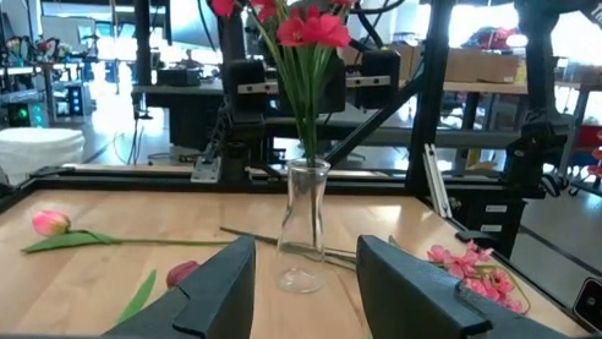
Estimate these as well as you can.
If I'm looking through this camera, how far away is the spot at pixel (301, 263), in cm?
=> 44.2 cm
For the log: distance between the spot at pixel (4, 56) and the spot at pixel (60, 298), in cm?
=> 487.8 cm
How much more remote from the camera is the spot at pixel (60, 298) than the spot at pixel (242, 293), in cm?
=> 30.6 cm
